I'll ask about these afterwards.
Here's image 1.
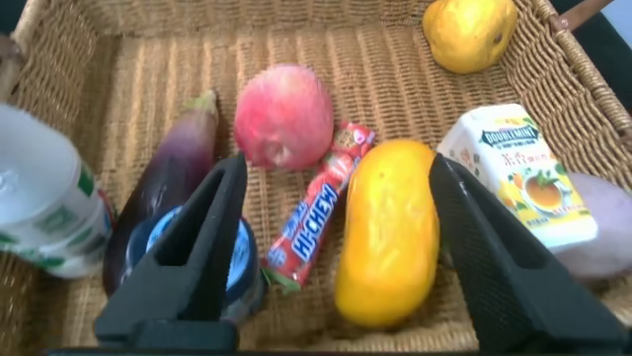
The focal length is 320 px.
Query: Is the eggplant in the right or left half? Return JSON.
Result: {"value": "left"}
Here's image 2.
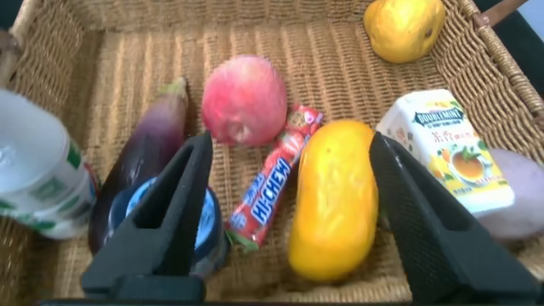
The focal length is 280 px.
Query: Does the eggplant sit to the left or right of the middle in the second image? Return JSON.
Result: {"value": "left"}
